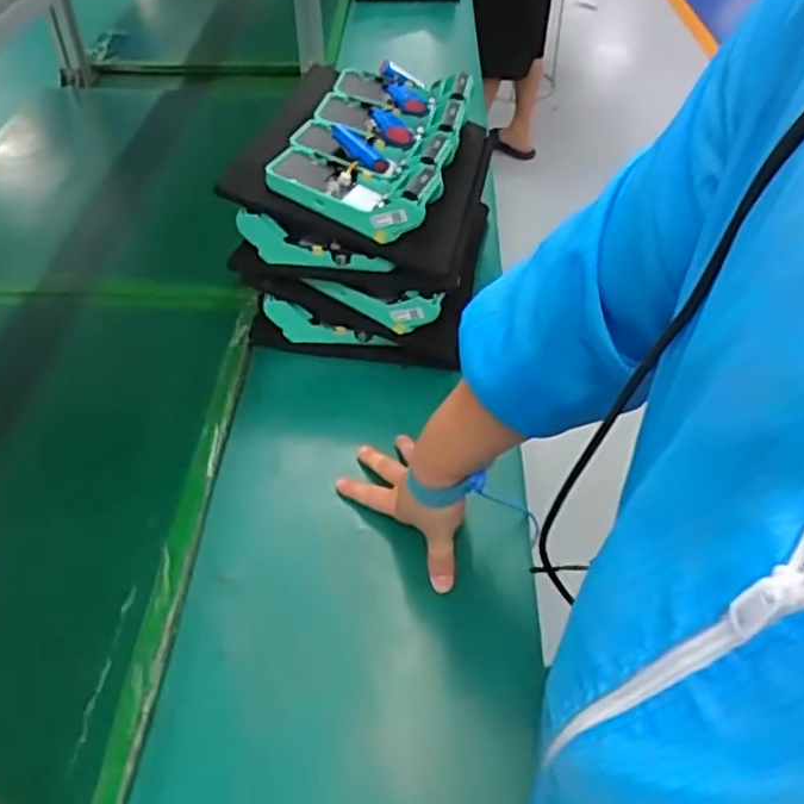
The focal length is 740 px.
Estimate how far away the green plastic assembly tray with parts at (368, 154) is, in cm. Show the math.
Endpoints: (462, 75), (380, 245)
Real size: about 22.3 cm
Size in pixels = sqrt((462 - 380)^2 + (245 - 75)^2) = 189 px
Distance = focal length * real size / size in pixels = 740 * 22.3 / 189 = 87.3 cm
